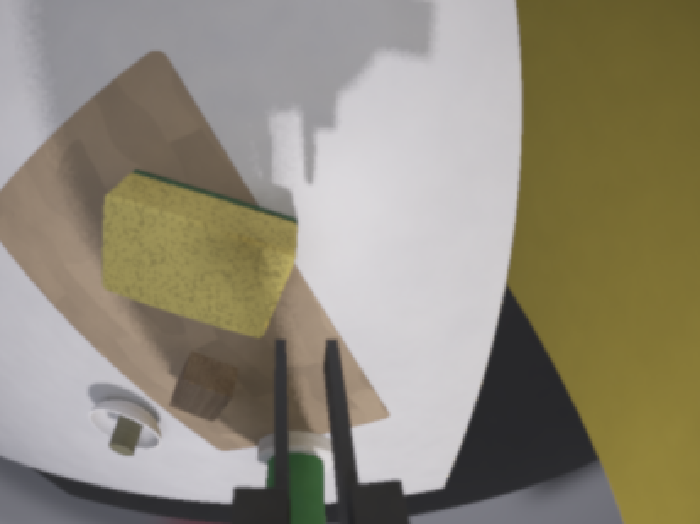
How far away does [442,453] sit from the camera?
1.390 ft

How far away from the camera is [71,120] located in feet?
0.507

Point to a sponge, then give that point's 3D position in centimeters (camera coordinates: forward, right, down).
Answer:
(196, 252), at (17.2, -7.8, -0.4)

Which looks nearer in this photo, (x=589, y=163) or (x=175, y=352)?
(x=175, y=352)

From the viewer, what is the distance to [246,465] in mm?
407

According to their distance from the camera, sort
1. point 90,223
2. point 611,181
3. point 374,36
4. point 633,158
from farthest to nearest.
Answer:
point 611,181
point 633,158
point 90,223
point 374,36

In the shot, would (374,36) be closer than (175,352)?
Yes

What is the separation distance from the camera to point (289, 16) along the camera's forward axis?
0.145 metres

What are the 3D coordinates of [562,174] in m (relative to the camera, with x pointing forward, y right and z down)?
(0.582, 0.401, -0.153)

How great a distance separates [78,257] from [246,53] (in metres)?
0.188

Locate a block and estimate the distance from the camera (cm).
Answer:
[203,387], 25.0 cm

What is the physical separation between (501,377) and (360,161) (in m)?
2.053

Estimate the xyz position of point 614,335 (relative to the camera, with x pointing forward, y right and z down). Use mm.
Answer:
(481, 443, 124)

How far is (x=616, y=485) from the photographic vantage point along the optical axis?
428 mm

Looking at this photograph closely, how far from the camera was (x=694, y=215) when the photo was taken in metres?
0.293

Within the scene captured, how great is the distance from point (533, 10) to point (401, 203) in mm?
596

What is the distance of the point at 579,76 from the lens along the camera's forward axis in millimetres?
449

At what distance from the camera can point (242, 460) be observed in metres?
0.397

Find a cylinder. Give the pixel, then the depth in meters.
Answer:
(125, 436), 0.295 meters

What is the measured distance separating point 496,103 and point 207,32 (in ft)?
0.525
